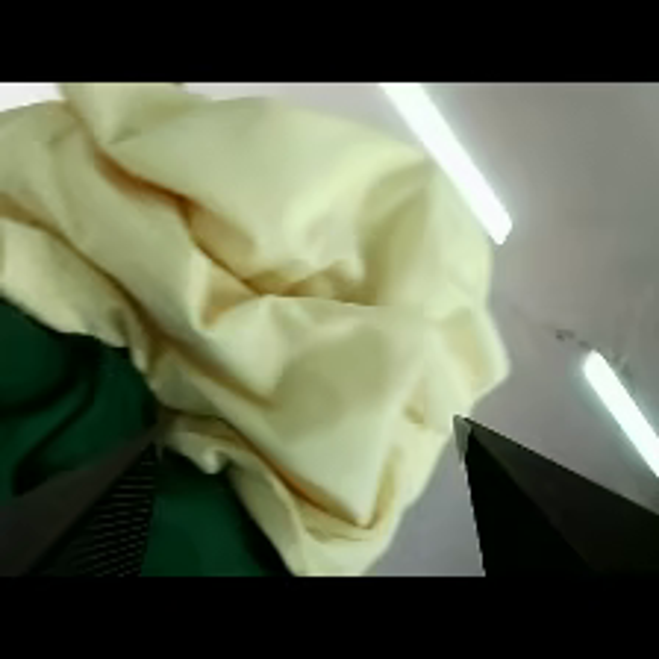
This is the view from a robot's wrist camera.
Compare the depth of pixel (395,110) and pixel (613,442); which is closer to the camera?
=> Pixel (395,110)
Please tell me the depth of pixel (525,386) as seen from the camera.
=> 0.515 m
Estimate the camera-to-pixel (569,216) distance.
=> 0.557 m
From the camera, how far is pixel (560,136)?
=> 0.555 m
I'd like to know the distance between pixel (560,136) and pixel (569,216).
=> 0.063 m
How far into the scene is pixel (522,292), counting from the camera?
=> 0.518 m
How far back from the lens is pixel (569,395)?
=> 0.546 m
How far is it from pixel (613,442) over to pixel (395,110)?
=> 0.328 m
